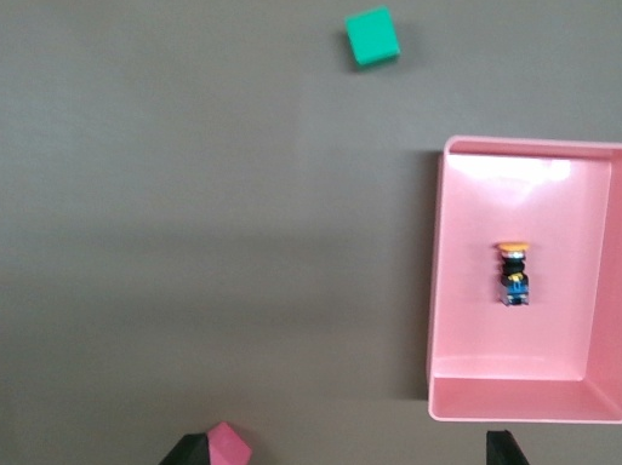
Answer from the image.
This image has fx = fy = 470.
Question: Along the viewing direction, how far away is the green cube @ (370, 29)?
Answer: Estimated at 514 millimeters.

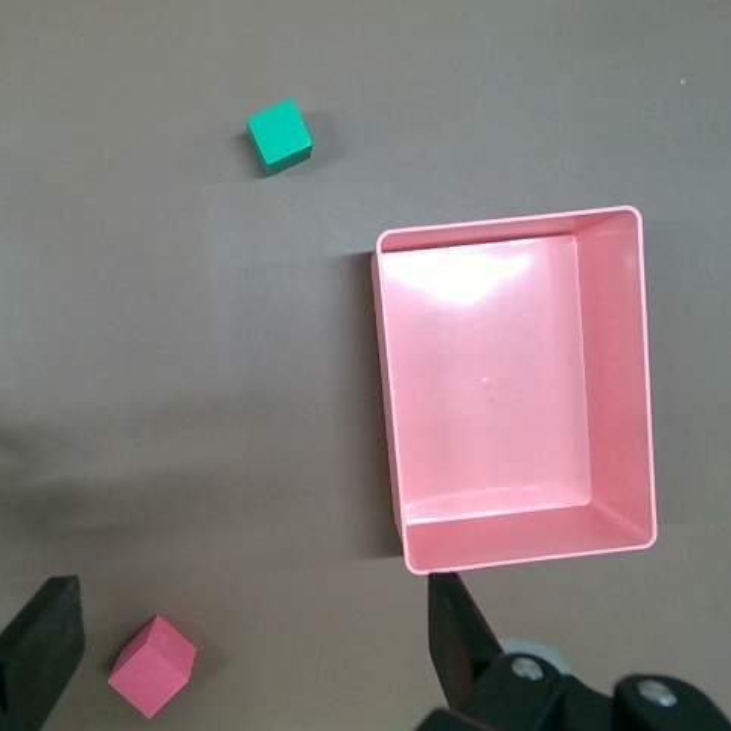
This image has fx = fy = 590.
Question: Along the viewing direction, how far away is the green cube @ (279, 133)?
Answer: Estimated at 567 millimeters.

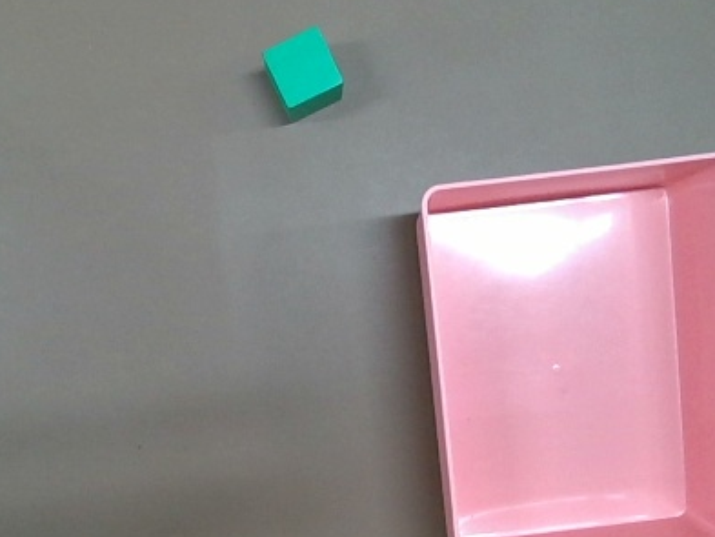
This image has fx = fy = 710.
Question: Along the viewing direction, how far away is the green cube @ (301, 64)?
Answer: Estimated at 556 millimeters.

